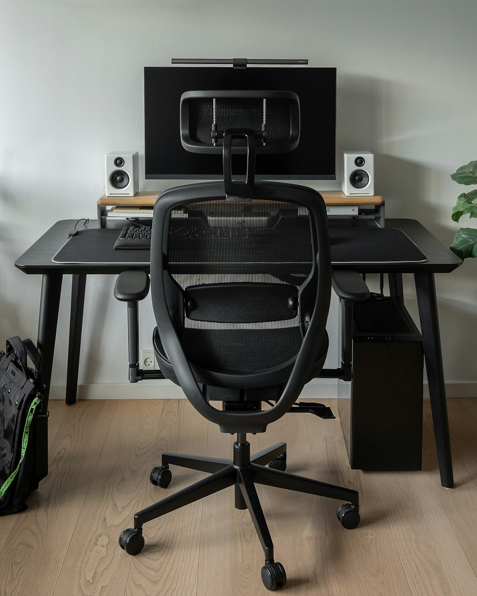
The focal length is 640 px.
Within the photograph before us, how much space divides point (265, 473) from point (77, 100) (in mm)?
1623

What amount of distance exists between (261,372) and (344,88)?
1.40 m

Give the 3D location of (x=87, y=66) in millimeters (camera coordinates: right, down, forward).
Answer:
(-595, -912, 2512)

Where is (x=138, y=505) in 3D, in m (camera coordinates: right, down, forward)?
(-0.32, 0.66, 2.05)

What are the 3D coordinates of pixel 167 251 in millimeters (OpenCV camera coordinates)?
(-174, -113, 1559)

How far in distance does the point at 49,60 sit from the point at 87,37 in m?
0.17

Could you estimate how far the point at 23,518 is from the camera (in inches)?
77.7

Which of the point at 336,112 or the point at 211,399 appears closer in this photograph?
the point at 211,399

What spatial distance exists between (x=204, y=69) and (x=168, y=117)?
22 centimetres

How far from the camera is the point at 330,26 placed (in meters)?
2.47

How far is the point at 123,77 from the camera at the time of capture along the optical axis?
2516mm

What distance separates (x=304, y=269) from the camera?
1.57m

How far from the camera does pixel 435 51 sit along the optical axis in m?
2.50

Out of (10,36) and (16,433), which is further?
(10,36)

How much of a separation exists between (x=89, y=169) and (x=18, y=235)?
0.42 meters

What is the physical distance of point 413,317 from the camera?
2.80m

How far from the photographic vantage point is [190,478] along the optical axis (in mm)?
2188

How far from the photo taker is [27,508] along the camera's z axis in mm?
2031

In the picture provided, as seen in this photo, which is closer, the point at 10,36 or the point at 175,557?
the point at 175,557

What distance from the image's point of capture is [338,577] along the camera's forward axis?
172 centimetres

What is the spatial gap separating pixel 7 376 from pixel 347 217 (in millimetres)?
1402
